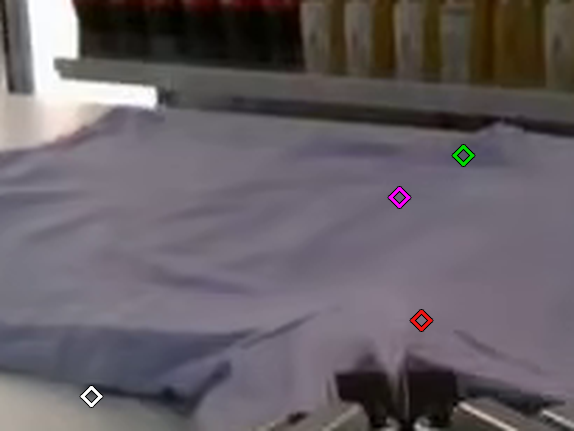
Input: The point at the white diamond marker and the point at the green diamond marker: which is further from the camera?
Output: the point at the green diamond marker
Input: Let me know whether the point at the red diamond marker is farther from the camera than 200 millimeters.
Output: yes
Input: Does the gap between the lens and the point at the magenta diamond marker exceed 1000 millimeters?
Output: no
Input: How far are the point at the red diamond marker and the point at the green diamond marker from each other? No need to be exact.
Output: 277 millimeters
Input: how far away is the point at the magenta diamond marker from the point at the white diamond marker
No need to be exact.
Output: 273 millimeters
